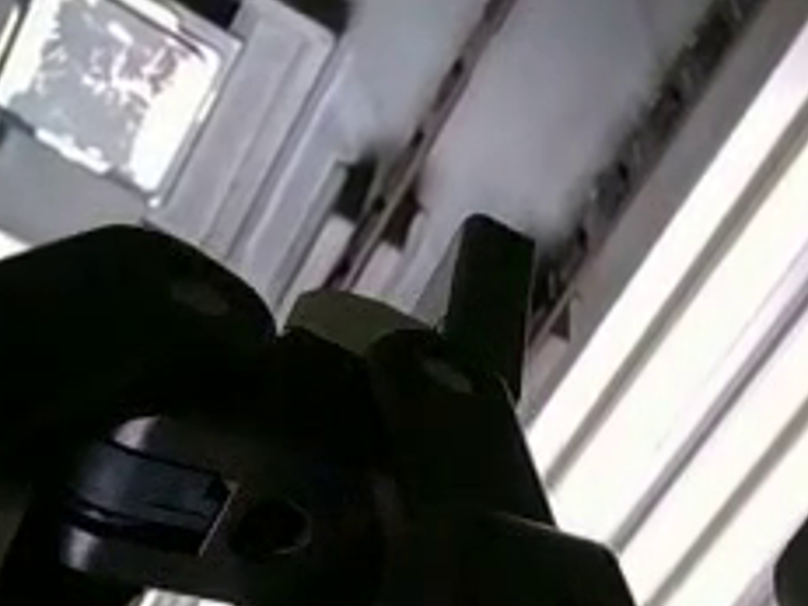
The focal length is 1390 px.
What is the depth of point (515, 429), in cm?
11.1
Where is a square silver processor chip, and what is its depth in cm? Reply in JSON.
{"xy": [110, 71], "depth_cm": 24.6}
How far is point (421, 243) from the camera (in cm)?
27.8
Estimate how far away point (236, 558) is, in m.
0.105
